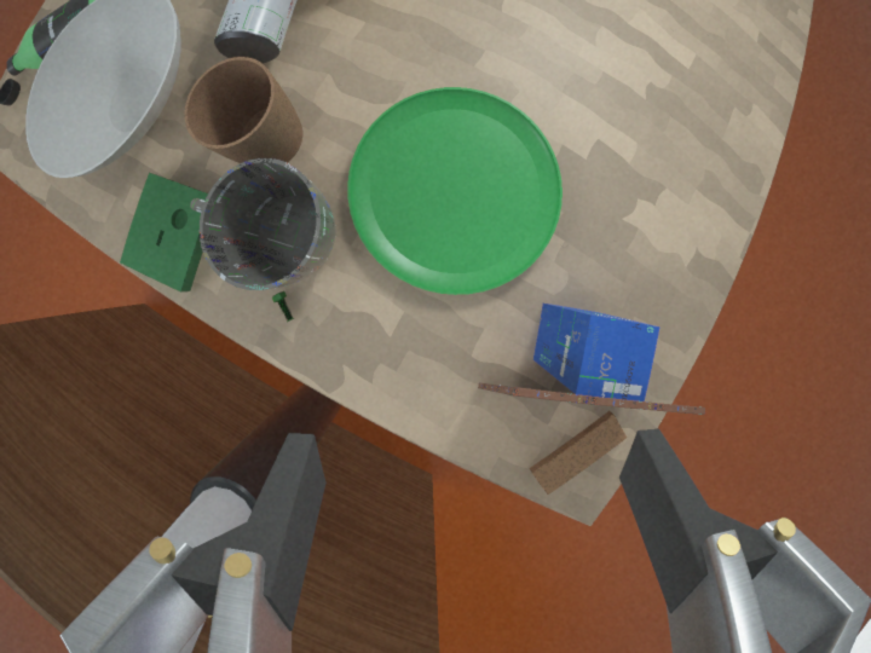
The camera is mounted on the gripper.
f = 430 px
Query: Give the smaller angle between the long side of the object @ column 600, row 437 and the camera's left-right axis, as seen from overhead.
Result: Roughly 36°
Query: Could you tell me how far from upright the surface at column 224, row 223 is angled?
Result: Roughly 3°
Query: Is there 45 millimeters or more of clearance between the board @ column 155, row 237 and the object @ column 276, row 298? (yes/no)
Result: Yes
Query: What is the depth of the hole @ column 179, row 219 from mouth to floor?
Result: Roughly 8 millimeters
